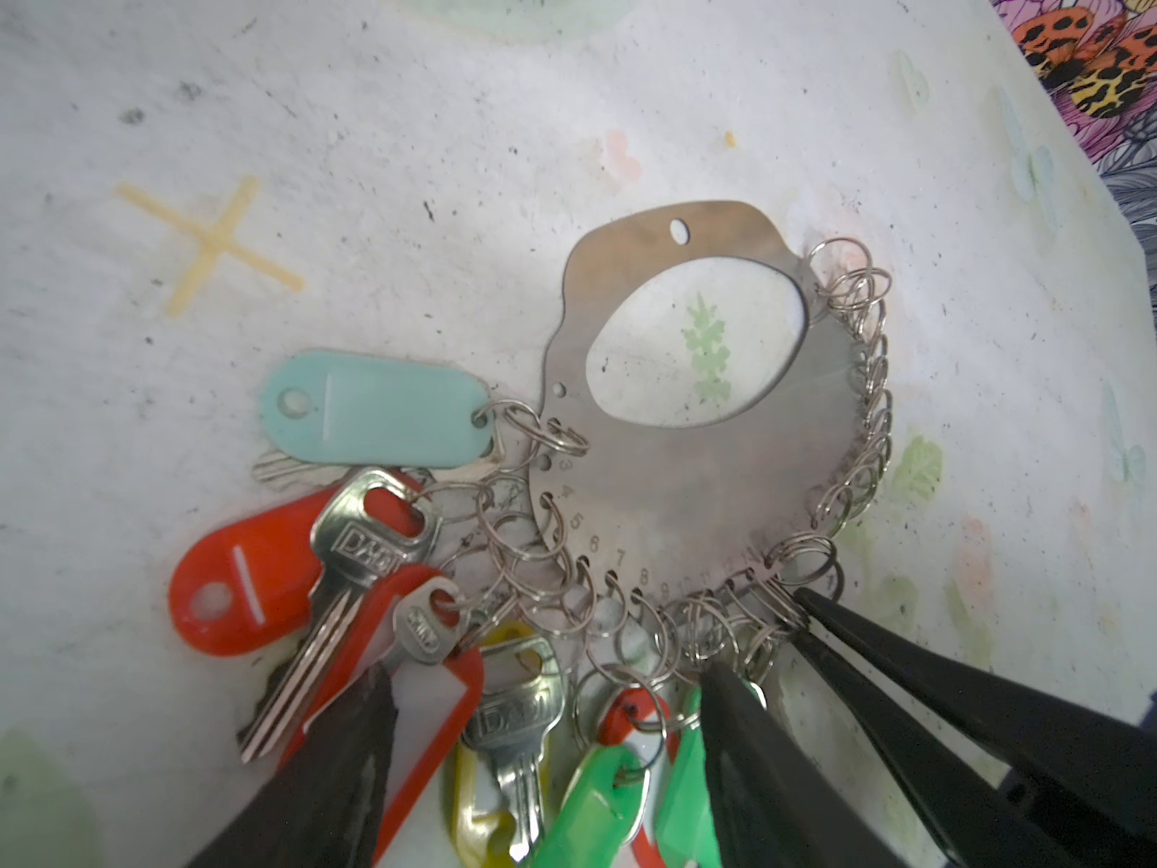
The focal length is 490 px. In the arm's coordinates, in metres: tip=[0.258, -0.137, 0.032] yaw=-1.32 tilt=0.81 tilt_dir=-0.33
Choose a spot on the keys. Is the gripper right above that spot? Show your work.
Keys: pixel (353, 572)
Going straight down, the gripper lands at: (503, 673)
Offset right in the picture ≈ -0.033 m
Offset up in the picture ≈ 0.022 m
Picture right, in the arm's axes = (cos(yaw), sin(yaw)) = (cos(-1.32), sin(-1.32)) = (0.248, -0.969)
Picture up, in the arm's axes = (-sin(yaw), cos(yaw)) = (0.969, 0.248)
Move = offset right × picture right + offset up × picture up = -0.033 × (0.248, -0.969) + 0.022 × (0.969, 0.248) = (0.013, 0.037) m
Target = tip + move = (0.258, -0.137) + (0.013, 0.037) = (0.271, -0.100) m
Length of the move = √(0.013² + 0.037²) = 0.039 m
Lined up (within 0.02 m)? 0.039 ≥ 0.02, so no
